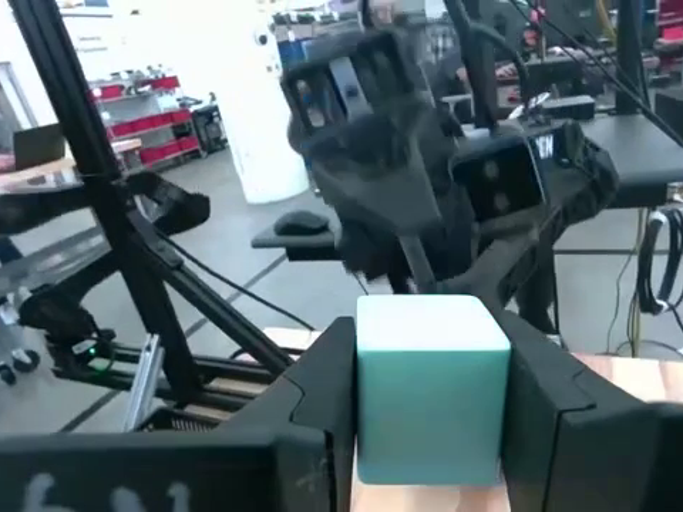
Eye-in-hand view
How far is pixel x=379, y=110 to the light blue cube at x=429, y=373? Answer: roughly 143 millimetres
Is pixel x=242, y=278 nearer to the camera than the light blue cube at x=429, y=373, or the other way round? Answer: the light blue cube at x=429, y=373
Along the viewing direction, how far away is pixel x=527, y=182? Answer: roughly 241 millimetres
